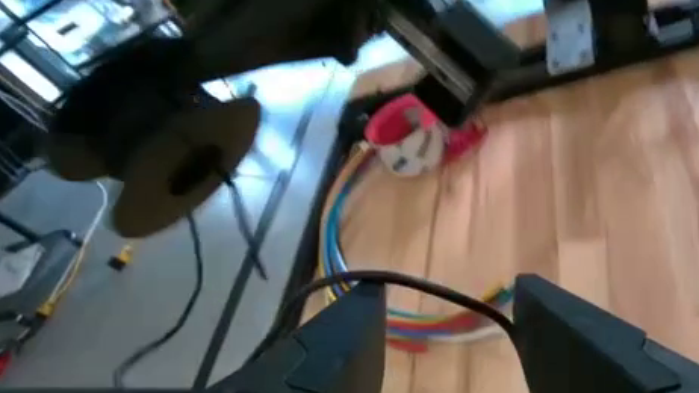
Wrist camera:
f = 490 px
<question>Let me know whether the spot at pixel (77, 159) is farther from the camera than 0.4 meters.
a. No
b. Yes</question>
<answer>a</answer>
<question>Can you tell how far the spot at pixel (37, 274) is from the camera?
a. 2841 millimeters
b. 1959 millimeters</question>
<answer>a</answer>
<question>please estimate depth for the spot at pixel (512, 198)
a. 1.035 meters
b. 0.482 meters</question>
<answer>b</answer>
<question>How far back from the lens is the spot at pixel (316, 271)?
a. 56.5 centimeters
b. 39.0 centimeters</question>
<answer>a</answer>
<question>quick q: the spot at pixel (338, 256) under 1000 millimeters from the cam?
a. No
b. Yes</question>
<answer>b</answer>
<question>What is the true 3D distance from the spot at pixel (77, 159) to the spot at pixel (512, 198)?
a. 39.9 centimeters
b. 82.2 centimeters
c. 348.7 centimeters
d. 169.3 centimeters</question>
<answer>a</answer>
